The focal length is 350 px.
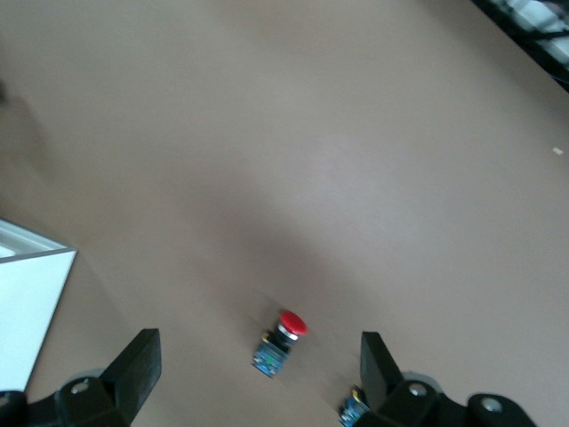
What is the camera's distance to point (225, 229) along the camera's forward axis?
462mm

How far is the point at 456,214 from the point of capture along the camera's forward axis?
433 millimetres

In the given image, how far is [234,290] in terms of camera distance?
464 millimetres

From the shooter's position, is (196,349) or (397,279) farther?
(196,349)

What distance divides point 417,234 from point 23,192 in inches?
21.61

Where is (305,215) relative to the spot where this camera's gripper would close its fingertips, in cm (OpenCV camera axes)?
(3.5, -5.9, 28.7)

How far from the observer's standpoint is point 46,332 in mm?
492

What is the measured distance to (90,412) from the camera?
0.095 m

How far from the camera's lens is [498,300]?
1.418 ft

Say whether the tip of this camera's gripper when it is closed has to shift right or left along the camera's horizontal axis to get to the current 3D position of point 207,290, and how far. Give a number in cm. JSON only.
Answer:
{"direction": "left", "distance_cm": 9.7}

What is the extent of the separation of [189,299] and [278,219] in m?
0.165

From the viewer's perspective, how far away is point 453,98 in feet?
1.406

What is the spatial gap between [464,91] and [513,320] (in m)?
0.296

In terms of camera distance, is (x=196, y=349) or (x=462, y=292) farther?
(x=196, y=349)

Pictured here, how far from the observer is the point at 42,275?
0.431m

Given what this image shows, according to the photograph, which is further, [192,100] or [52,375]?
[52,375]

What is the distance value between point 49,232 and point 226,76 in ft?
1.094

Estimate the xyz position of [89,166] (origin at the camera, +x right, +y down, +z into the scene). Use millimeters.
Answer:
(-276, -67, 477)

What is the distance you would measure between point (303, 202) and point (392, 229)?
0.120 metres

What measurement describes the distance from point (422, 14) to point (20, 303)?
61.0cm

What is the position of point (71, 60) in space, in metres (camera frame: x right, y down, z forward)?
(-0.300, -0.214, 0.474)

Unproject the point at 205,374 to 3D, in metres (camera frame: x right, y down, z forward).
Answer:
(-0.111, 0.219, 0.471)

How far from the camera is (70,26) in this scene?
0.473m

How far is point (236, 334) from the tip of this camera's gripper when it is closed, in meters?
0.323

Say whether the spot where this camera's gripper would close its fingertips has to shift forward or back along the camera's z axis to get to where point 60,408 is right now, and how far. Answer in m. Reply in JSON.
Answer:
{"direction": "back", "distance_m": 0.066}
